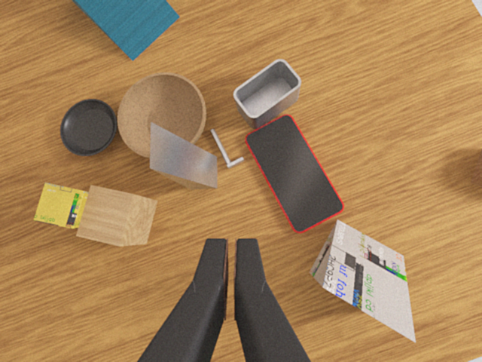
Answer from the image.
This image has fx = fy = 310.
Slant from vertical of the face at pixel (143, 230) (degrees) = 0
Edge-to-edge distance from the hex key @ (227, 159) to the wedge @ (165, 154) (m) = 0.008
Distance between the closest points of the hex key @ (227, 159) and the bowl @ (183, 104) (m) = 0.014
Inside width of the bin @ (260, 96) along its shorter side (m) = 0.044
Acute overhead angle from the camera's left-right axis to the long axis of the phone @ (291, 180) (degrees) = 63
